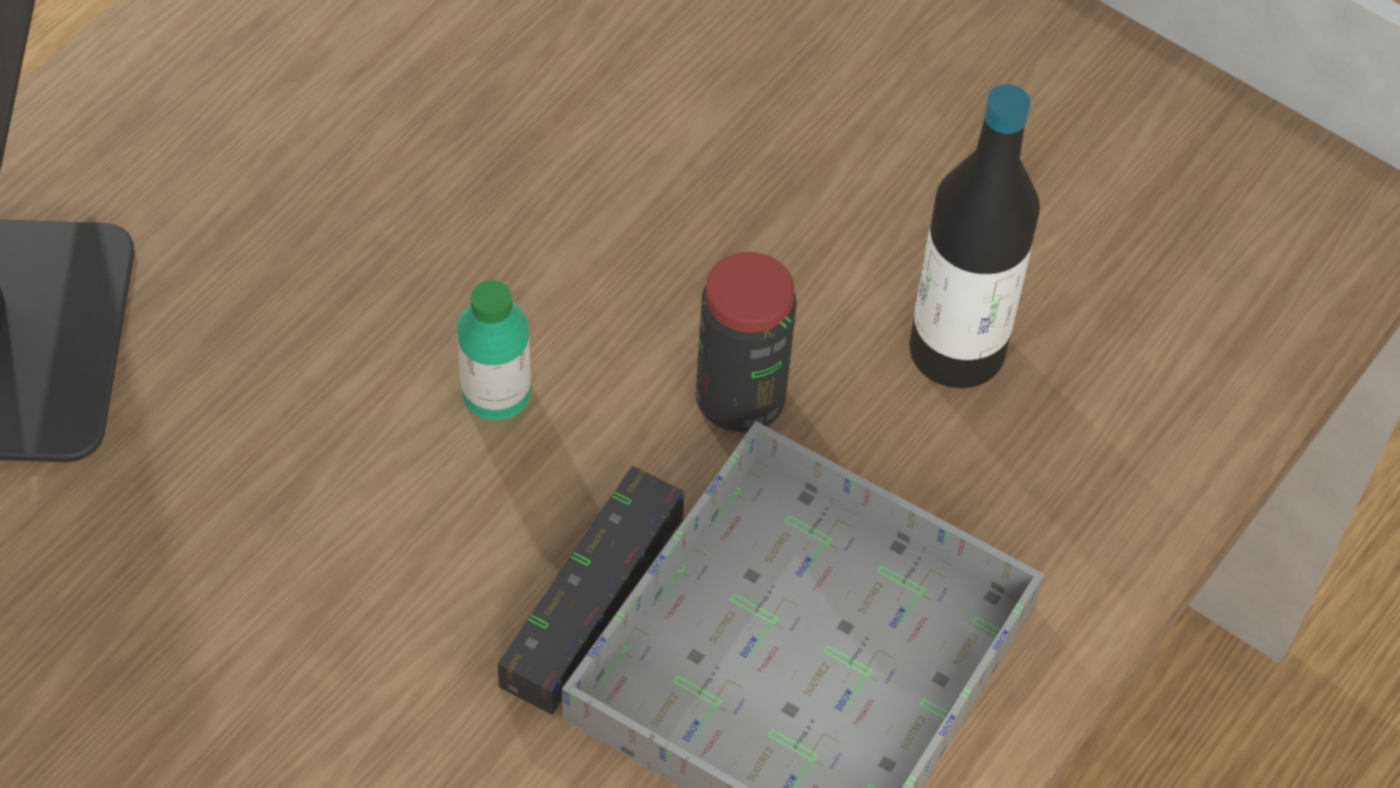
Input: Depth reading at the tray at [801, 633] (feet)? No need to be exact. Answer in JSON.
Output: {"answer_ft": 6}
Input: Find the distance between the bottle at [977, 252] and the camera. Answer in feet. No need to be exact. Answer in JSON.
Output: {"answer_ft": 6}
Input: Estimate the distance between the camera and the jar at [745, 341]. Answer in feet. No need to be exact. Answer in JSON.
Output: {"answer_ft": 6}
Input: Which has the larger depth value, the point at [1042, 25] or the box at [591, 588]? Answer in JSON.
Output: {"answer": "point at [1042, 25]"}
